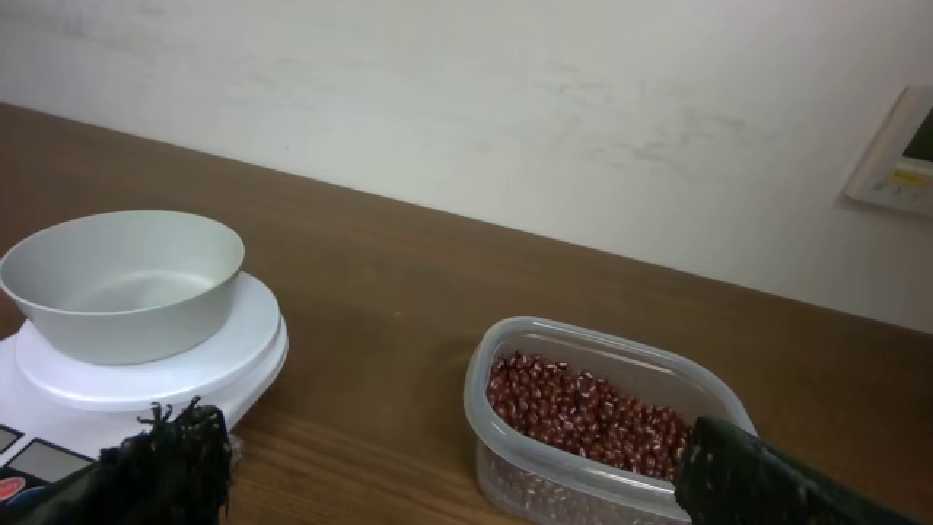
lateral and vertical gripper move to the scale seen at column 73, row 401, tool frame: Left: 20.5 cm / down: 9.8 cm.
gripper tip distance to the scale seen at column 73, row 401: 25.7 cm.
